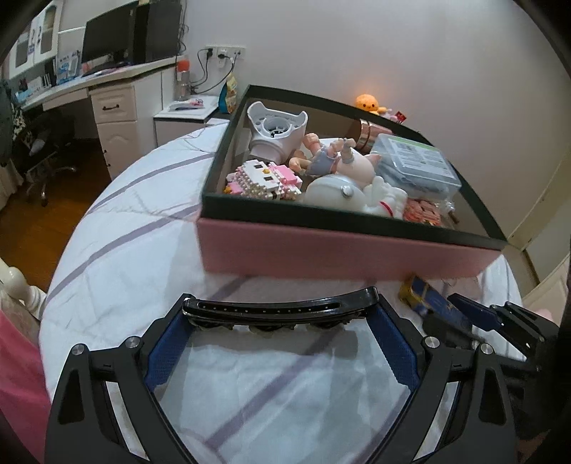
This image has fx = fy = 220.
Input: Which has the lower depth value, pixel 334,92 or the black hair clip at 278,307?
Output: The nearer one is the black hair clip at 278,307.
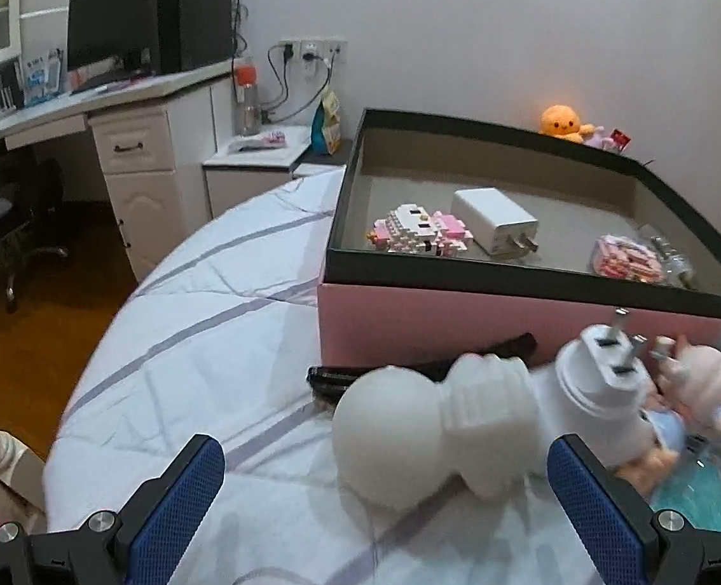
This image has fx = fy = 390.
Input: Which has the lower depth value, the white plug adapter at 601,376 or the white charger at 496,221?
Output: The nearer one is the white plug adapter.
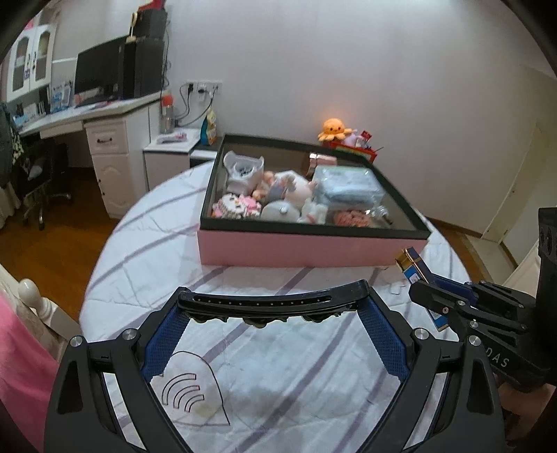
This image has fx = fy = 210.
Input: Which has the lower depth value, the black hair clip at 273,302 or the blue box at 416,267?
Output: The nearer one is the black hair clip.
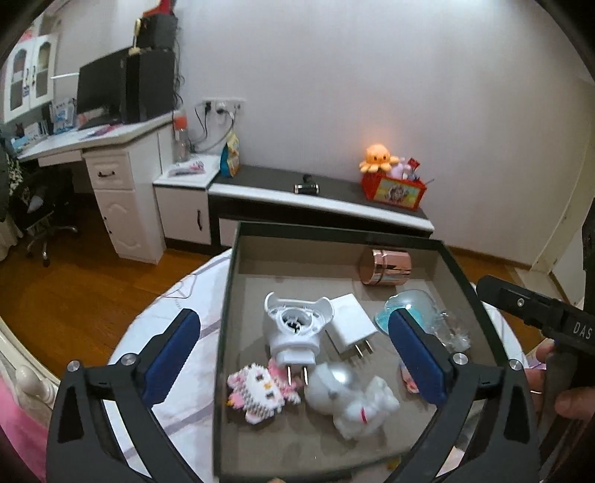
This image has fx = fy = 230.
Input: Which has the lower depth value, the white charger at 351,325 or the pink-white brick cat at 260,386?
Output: The nearer one is the pink-white brick cat.
